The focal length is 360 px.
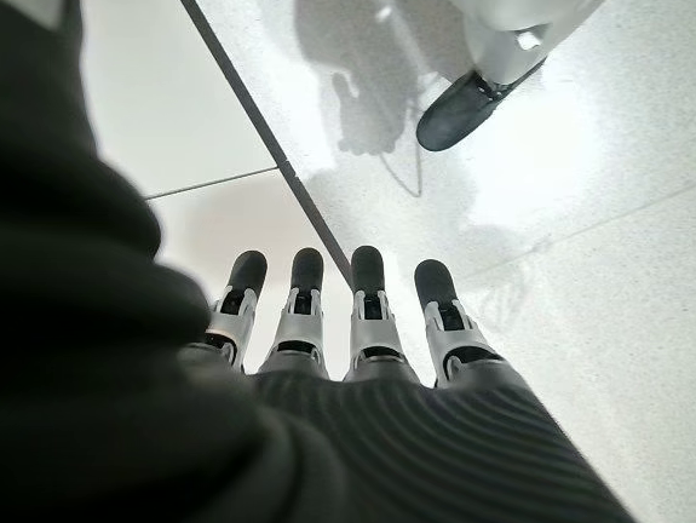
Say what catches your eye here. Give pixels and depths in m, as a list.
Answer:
- floor (607,253): 0.528 m

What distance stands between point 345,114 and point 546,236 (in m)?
0.336

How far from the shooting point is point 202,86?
0.427 m

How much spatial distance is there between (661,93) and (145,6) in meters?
0.612

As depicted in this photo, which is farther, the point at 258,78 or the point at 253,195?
the point at 258,78

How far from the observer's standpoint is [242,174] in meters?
0.426

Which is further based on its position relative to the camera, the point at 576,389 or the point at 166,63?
the point at 576,389

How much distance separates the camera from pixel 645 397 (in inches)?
22.37

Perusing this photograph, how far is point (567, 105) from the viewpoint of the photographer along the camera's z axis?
19.20 inches

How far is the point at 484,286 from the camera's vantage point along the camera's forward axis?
578 mm

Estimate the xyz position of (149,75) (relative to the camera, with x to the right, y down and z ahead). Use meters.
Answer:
(-0.207, -0.194, 0.358)

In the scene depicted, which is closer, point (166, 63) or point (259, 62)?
point (166, 63)

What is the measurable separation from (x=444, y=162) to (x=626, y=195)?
22.9 cm

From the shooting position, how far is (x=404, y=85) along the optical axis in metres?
0.514

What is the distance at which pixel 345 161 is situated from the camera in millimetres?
561

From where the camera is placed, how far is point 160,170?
0.321m

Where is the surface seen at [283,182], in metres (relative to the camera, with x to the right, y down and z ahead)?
(-0.091, -0.112, 0.502)

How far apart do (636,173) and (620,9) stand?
0.193 meters
